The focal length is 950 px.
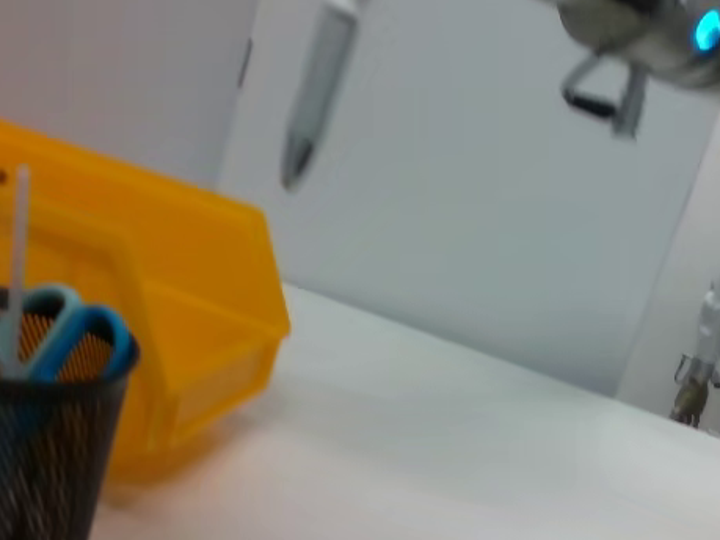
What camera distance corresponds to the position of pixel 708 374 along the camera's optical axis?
7.792 feet

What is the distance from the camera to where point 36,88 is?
614mm

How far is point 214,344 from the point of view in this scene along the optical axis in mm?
538

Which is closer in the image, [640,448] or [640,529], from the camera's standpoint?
[640,529]

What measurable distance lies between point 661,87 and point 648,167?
0.216ft

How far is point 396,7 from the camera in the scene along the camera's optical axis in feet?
2.698

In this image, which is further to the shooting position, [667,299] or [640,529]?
[667,299]

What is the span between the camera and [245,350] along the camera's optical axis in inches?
19.25

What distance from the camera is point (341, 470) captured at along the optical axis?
0.526 meters

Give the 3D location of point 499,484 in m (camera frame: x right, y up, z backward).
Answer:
(0.083, -0.127, -0.564)

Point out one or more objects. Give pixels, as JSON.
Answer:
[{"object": "pen", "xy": [322, 52]}]

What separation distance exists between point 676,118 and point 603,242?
118 mm

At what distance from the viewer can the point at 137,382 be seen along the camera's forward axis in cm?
41.0

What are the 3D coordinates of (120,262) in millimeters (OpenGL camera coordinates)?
(-101, 3, -407)

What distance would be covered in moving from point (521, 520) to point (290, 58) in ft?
1.603

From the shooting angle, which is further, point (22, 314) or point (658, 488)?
point (658, 488)

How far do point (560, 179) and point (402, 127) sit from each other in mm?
146

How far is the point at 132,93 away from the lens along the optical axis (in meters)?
0.718
